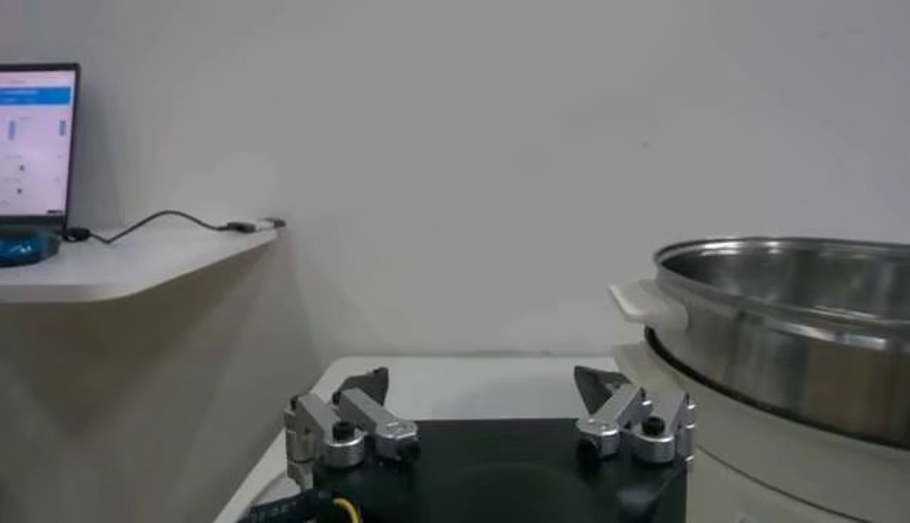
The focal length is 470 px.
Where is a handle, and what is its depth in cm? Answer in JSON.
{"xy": [649, 307], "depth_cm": 36.8}
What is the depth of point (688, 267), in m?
0.47
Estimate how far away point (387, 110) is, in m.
0.70
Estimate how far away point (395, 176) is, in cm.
72.7
